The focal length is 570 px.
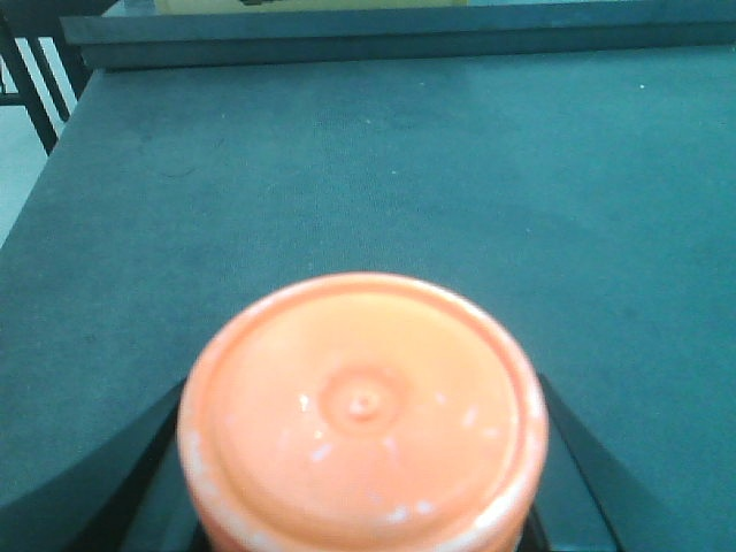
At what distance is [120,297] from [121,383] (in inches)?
3.98

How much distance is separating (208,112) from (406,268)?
393mm

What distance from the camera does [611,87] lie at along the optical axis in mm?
809

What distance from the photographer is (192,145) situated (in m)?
0.723

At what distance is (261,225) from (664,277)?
1.321 feet

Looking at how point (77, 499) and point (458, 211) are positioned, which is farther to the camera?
point (458, 211)

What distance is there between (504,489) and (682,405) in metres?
0.448

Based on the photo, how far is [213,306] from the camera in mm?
530

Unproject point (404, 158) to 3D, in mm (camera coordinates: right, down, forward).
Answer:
(57, -115, 696)

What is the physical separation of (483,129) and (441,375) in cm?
69.1

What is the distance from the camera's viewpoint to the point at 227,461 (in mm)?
80

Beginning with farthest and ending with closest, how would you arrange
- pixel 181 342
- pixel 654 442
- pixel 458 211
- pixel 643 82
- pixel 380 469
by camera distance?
1. pixel 643 82
2. pixel 458 211
3. pixel 181 342
4. pixel 654 442
5. pixel 380 469

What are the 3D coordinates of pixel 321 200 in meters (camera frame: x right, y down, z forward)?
(-0.041, -0.058, 0.640)

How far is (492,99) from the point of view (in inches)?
31.20

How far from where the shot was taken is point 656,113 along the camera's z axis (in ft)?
2.494

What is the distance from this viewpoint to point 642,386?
1.510ft

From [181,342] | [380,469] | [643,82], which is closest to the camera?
[380,469]

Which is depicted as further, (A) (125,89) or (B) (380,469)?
(A) (125,89)

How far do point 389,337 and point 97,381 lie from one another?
1.471 feet

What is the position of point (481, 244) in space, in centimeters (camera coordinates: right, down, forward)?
(12.6, -0.8, 58.5)

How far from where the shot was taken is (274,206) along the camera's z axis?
2.076 ft

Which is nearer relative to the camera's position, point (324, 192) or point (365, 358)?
point (365, 358)

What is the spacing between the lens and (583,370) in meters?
0.472
